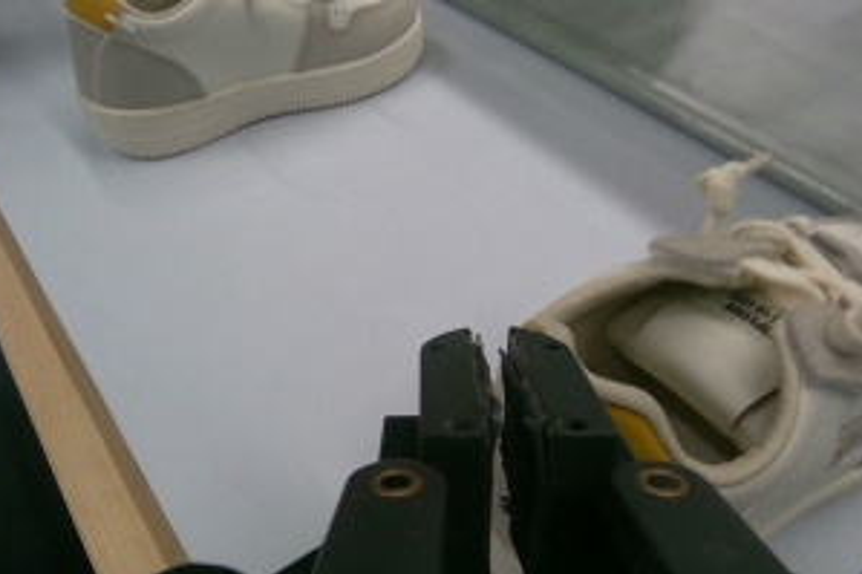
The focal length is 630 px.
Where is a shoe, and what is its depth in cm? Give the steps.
Pixel: (194, 67)
Edge pixels: (79, 79), (399, 79)
Size in the image = 399 − 79 = 320 px
Real size ≈ 13.7 cm
Depth = focal length × real size / size in the image = 630 × 13.7 / 320 = 27.0 cm
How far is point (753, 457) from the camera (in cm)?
12.4
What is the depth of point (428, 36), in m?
0.343
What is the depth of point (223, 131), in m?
0.276
